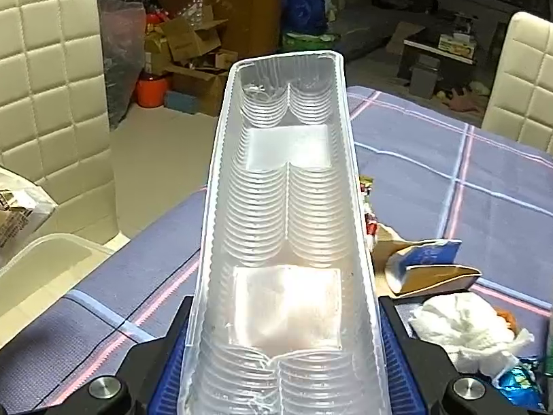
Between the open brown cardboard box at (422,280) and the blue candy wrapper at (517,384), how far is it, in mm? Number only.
105
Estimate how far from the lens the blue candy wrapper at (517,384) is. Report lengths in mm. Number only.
197
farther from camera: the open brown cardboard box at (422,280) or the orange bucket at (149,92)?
orange bucket
